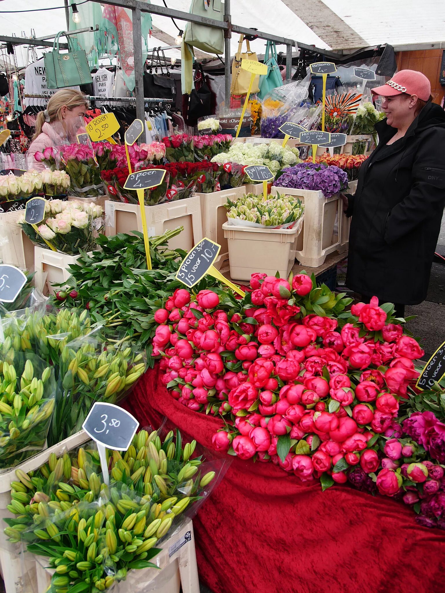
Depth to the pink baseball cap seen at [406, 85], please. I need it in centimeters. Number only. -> 240.2
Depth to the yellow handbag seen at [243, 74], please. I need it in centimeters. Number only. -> 458.6
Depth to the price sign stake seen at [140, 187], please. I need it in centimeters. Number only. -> 209.4
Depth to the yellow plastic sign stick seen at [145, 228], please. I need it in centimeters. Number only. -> 201.5
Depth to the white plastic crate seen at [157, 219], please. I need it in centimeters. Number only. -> 231.0
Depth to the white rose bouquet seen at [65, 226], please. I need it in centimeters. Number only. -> 211.0
